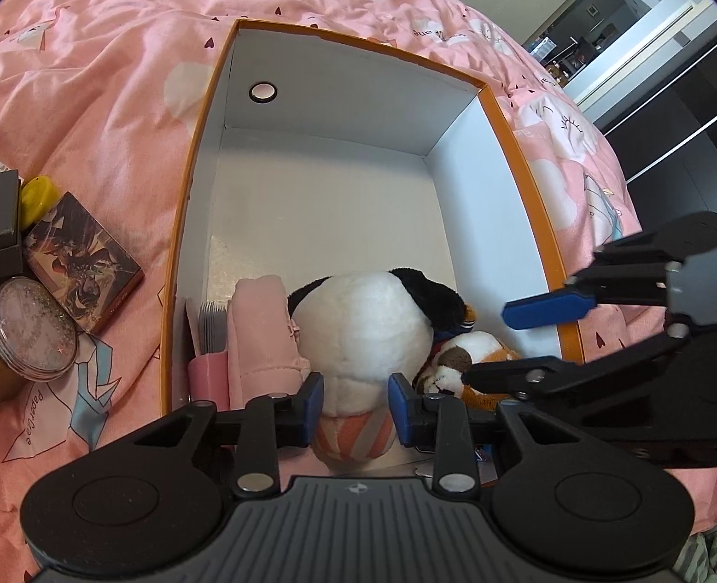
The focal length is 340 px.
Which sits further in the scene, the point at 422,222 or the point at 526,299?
the point at 422,222

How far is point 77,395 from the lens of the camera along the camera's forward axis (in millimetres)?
153

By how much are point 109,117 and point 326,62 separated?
18.7cm

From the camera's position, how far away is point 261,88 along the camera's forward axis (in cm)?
24.1

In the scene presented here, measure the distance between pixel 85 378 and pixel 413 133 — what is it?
13.64 inches

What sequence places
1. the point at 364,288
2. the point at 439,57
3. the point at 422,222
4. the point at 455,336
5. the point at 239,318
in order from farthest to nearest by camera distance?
the point at 439,57 → the point at 422,222 → the point at 455,336 → the point at 364,288 → the point at 239,318

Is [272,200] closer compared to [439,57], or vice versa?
[272,200]

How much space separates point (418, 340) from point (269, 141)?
227 millimetres

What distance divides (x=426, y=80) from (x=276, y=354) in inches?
9.86

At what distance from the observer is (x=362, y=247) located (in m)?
0.280

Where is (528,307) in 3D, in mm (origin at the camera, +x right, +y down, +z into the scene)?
(93, 8, 172)

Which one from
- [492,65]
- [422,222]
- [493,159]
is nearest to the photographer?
[493,159]

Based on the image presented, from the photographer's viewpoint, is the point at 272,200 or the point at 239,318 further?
the point at 272,200

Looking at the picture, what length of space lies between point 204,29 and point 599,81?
10.838 feet

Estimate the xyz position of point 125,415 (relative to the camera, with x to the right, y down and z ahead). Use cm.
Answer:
(-14.9, 7.8, 17.1)

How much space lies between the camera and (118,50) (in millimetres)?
204

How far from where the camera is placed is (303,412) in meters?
0.103

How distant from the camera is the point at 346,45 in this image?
0.693ft

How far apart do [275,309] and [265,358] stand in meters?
0.024

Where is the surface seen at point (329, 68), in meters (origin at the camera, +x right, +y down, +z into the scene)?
(-0.023, -0.177, 0.232)

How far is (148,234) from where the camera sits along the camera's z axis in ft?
0.683

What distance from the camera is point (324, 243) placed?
269 mm

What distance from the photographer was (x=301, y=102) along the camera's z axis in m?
0.264
